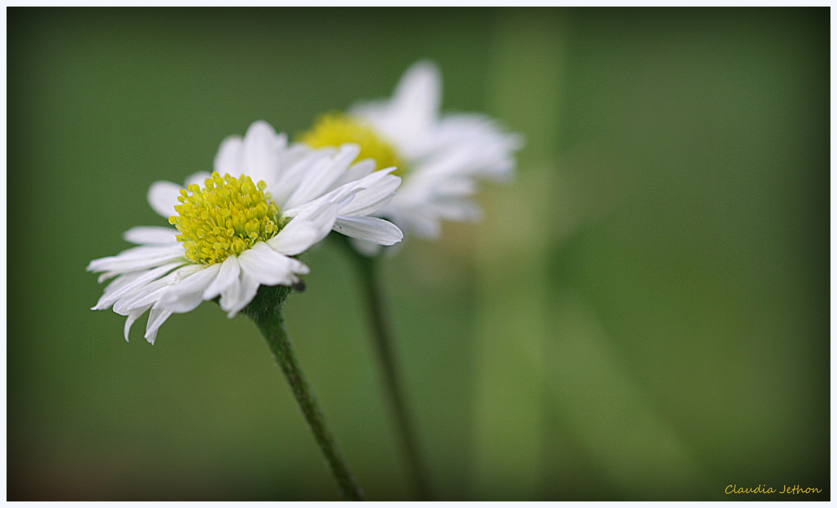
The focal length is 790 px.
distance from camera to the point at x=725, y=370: 9.9cm
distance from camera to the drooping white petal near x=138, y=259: 5.6cm
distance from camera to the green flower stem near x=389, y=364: 7.0cm
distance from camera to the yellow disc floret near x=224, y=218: 5.4cm
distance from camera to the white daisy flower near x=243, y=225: 5.4cm
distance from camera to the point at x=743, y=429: 9.4cm
